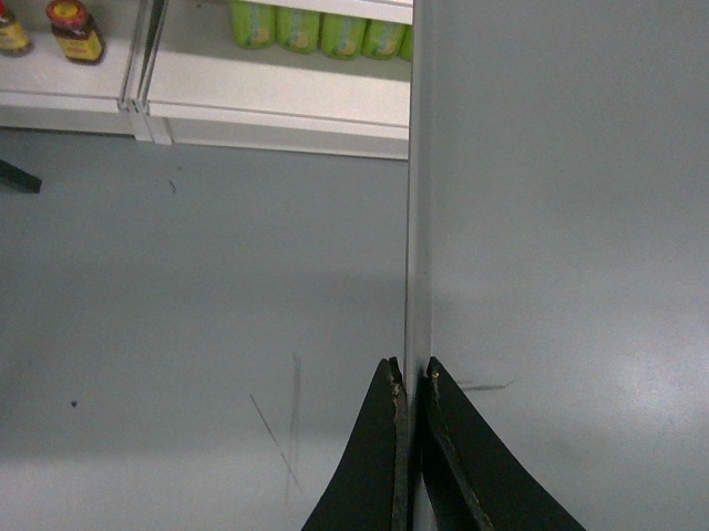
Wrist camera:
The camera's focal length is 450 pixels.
Prompt: Checking: how far is the spot at pixel (589, 152) from my camera right now?
Response: ~4.9 inches

Prompt: Need depth of the spot at pixel (575, 355) from the camera.
Response: ~4.3 inches

Prompt: In this picture, how far from the camera is the spot at pixel (327, 122)?
Response: ~38.3 inches

Prompt: How far apart are the spot at pixel (447, 212) and the spot at pixel (677, 264) in real space, point to point?
Response: ~2.6 inches

Prompt: From where this photo was taken, how far away is the spot at pixel (447, 212)?
Response: ~4.8 inches

